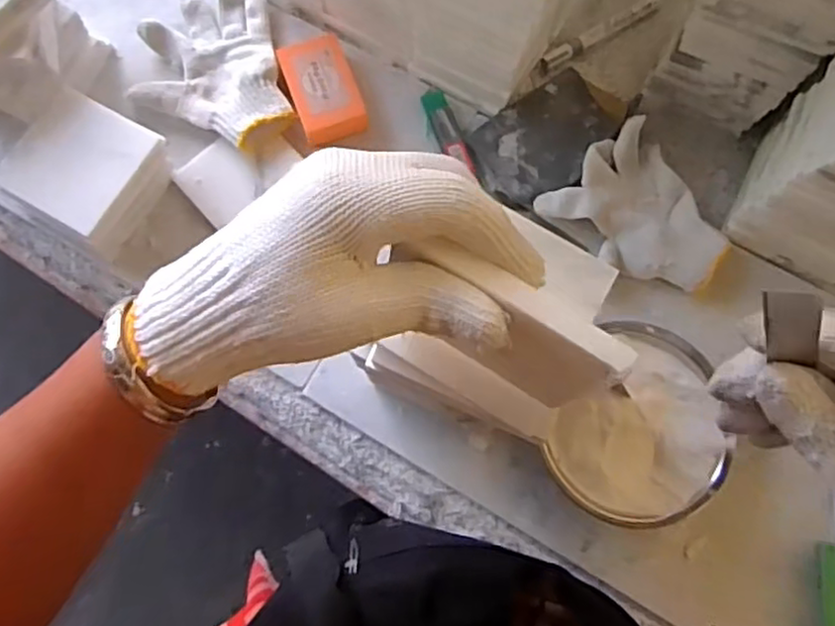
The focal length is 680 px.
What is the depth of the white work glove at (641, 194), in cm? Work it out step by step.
Endpoints: (590, 145), (692, 293)
Physical span ~ 15.9 cm
Span in the image = sqrt((692 - 590)**2 + (293 - 145)**2) = 180 px
Depth = focal length * physical span / span in the image = 680 * 15.9 / 180 = 60.1 cm
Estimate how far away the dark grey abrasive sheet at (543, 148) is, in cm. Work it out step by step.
Endpoints: (481, 182), (604, 107)
Physical span ~ 13.6 cm
Span in the image = sqrt((604 - 481)**2 + (182 - 107)**2) = 144 px
Depth = focal length * physical span / span in the image = 680 * 13.6 / 144 = 64.2 cm
